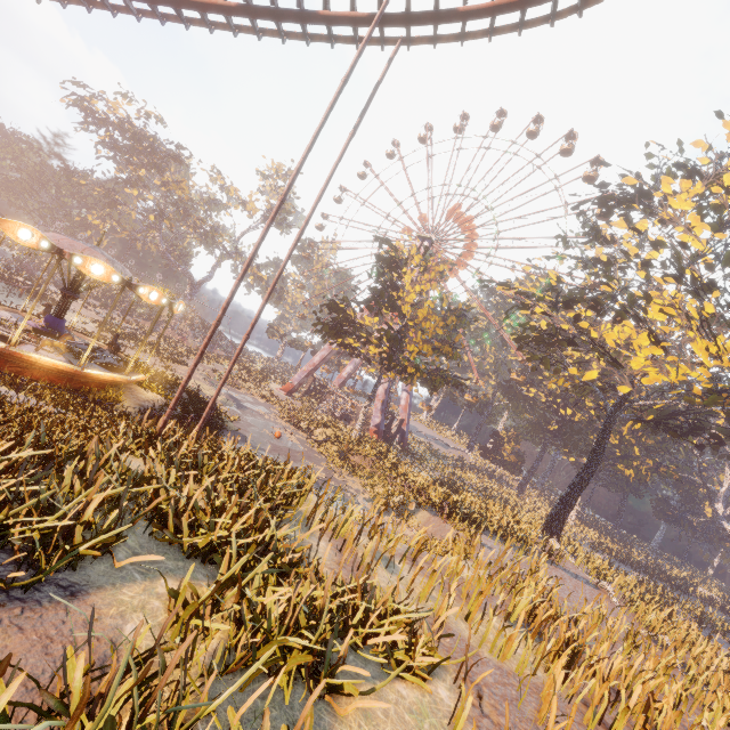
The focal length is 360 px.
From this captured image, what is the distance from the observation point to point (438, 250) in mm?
51406

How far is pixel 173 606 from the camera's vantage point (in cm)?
486

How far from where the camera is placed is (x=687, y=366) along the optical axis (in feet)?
67.8

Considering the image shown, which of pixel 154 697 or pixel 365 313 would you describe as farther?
pixel 365 313

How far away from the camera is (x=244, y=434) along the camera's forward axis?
22391mm

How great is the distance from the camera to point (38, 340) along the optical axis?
1284cm

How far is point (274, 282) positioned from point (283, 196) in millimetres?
2895

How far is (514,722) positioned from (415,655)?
2.21 m

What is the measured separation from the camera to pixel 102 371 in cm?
1419

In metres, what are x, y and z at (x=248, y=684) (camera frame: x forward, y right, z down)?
(4.44, -1.42, 3.89)

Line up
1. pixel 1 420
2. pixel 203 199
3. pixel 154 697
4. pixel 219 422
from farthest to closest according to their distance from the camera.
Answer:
pixel 203 199, pixel 219 422, pixel 1 420, pixel 154 697

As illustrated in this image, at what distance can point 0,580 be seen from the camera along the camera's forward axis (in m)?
4.09

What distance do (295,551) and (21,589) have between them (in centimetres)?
422

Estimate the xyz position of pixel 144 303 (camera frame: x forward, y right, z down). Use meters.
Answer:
(53.97, -32.63, -9.02)

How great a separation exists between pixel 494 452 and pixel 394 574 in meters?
47.7

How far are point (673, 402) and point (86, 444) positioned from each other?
3160cm

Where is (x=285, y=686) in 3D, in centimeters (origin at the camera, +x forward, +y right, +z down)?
(465, -101, 409)

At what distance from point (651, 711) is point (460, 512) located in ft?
40.0

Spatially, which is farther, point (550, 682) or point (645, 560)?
point (645, 560)

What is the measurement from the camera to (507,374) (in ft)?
213

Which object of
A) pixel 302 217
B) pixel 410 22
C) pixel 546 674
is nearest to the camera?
pixel 546 674

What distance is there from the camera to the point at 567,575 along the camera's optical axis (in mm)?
19375

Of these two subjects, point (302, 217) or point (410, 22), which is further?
point (302, 217)
